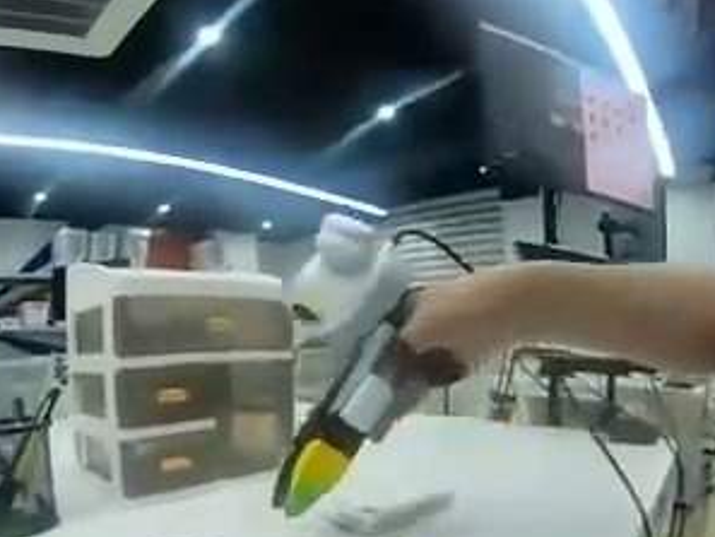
Operator: Tell me the distance from the viewpoint to the spot at pixel column 15, row 119. Answer in cm.
Robot: About 308 centimetres from the camera.
Operator: Tell me the distance from the viewpoint to the spot at pixel column 205, row 58. Answer in cm.
Robot: About 302 centimetres from the camera.
Operator: Tell me the distance from the viewpoint to the spot at pixel column 417, row 49. Answer in cm.
Robot: About 312 centimetres from the camera.
Operator: Tell me the distance from the viewpoint to the spot at pixel column 513, row 15. Answer in cm.
Robot: About 269 centimetres from the camera.
Operator: Tell me the distance from the viewpoint to the spot at pixel column 713, row 323. Answer in cm.
Robot: About 31 centimetres from the camera.
Operator: Tell me the distance from the viewpoint to the spot at pixel column 713, row 487. Answer in cm.
Robot: About 265 centimetres from the camera.
Operator: Estimate the camera's range to the spot at pixel column 56, row 244. Answer in cm.
Robot: Looks like 471 centimetres.
Operator: Report the point-to-point distance between the spot at pixel column 205, row 58 and the spot at pixel column 513, row 15. Answer in cm.
Robot: 189 centimetres
